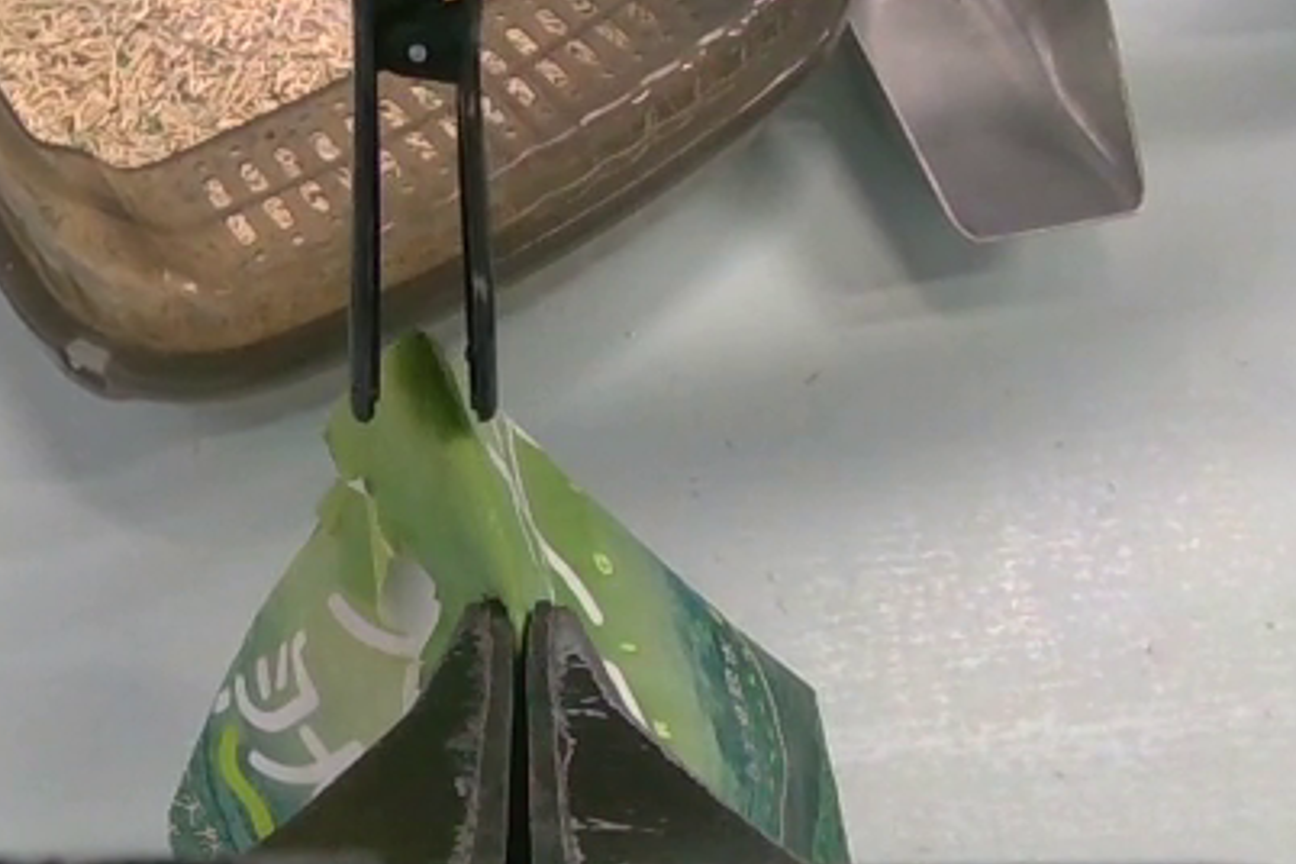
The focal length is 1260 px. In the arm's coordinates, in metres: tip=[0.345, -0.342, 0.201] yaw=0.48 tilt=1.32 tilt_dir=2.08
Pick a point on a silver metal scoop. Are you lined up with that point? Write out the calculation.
Silver metal scoop: at (984, 30)
Going straight down, the gripper lands at: (524, 594)
Offset right in the picture ≈ 0.132 m
Offset up in the picture ≈ 0.248 m
Picture right, in the arm's axes = (cos(yaw), sin(yaw)) = (cos(0.48), sin(0.48)) = (0.887, 0.462)
Picture up, in the arm's axes = (-sin(yaw), cos(yaw)) = (-0.462, 0.887)
Move = offset right * picture right + offset up * picture up = 0.132 * (0.887, 0.462) + 0.248 * (-0.462, 0.887) = (0.003, 0.281) m
Target = tip + move = (0.345, -0.342) + (0.003, 0.281) = (0.348, -0.061) m
Distance to move = sqrt(0.003^2 + 0.281^2) = 0.281 m
Lined up (within 0.02 m)? 0.281 >= 0.02, so no
